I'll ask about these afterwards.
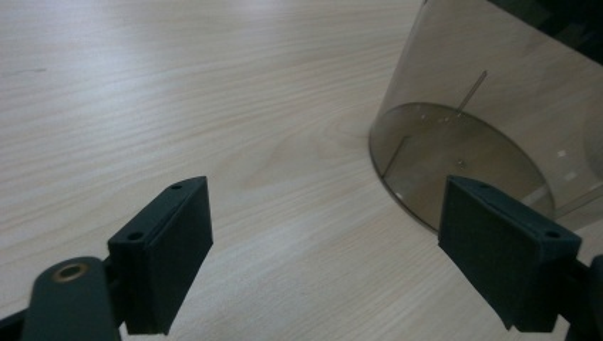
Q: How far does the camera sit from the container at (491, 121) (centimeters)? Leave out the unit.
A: 14.0
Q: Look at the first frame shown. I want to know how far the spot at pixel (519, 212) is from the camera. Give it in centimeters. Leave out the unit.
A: 7.3
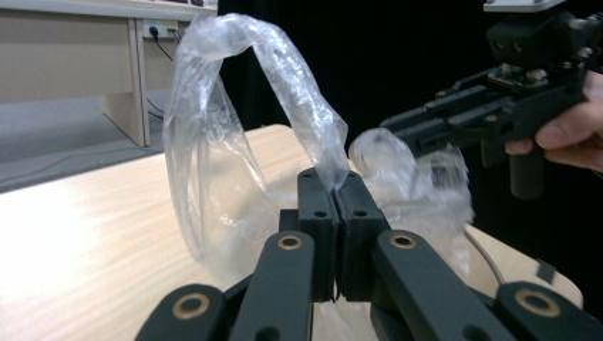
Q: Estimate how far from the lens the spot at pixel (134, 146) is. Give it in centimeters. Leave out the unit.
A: 175.5
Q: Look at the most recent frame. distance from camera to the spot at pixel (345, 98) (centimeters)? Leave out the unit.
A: 115.2
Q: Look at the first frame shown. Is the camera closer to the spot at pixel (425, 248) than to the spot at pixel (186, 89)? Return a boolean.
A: True
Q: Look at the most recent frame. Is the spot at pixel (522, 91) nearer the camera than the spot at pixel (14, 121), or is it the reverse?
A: spot at pixel (522, 91)
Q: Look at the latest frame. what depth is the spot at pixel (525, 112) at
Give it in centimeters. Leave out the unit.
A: 20.2
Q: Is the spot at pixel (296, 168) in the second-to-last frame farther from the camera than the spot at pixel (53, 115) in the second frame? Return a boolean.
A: False
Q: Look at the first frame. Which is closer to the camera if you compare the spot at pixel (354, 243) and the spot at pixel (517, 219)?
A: spot at pixel (517, 219)
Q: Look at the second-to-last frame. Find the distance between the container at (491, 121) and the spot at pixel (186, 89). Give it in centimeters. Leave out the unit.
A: 19.6
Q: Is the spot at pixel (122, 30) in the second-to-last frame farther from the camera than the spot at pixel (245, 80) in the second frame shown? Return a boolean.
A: False
